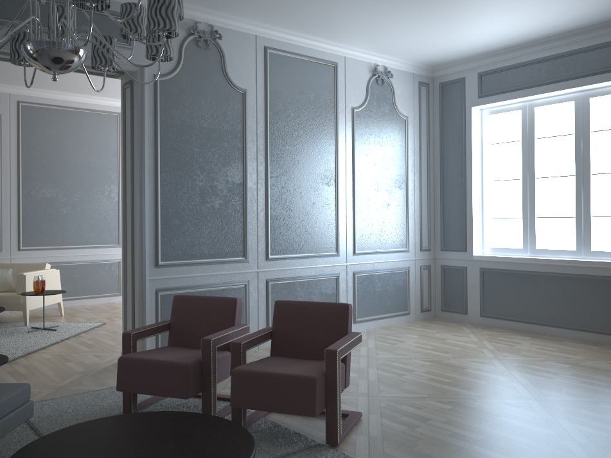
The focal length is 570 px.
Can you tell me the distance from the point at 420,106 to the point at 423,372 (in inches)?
125

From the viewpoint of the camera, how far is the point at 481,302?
5845 millimetres

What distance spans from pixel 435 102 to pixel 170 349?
13.9ft

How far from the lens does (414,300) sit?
241 inches

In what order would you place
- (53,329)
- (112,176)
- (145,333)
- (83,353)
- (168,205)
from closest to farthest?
(145,333) → (168,205) → (83,353) → (53,329) → (112,176)

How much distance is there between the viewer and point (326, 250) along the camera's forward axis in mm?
5316

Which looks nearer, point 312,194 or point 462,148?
point 312,194

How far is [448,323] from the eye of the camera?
19.5 ft

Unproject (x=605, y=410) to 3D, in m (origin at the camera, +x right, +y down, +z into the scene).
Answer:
(1.69, 1.02, 3.21)

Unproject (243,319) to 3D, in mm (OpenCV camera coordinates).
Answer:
(-512, 751, 4746)

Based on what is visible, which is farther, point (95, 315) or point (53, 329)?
point (95, 315)

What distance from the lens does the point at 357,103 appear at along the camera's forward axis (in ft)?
18.2

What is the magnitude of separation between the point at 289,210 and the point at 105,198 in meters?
3.67

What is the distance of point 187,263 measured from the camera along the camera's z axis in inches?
173

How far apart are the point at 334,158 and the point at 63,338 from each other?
302cm

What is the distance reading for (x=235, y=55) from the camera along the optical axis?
4.68 m

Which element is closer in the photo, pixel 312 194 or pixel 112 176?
pixel 312 194

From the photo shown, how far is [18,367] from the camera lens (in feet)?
14.1

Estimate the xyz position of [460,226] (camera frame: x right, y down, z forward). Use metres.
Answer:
(1.65, -0.03, 6.05)

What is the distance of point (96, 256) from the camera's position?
7.59m

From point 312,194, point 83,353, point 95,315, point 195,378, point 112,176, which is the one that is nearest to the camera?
point 195,378

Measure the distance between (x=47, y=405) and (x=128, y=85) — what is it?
230 cm

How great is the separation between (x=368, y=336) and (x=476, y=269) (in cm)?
145
